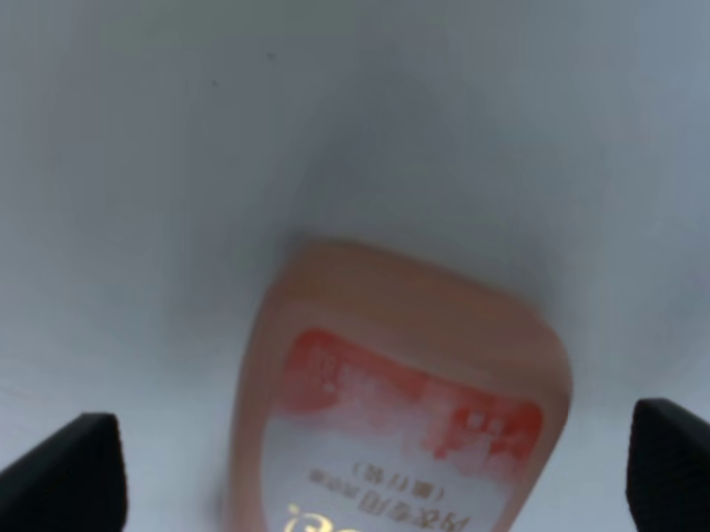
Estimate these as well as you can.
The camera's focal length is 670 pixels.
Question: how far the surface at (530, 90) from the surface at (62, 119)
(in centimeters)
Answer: 9.2 cm.

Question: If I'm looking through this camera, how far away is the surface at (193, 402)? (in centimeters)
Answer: 15.3 cm.

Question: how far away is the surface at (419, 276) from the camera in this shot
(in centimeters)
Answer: 13.6 cm.

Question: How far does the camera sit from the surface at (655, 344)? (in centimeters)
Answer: 14.1 cm.

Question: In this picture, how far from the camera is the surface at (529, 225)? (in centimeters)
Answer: 13.6 cm.

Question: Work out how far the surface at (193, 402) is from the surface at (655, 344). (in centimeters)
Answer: 10.0 cm.

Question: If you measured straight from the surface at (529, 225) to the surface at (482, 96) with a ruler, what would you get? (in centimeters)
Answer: 2.7 cm.

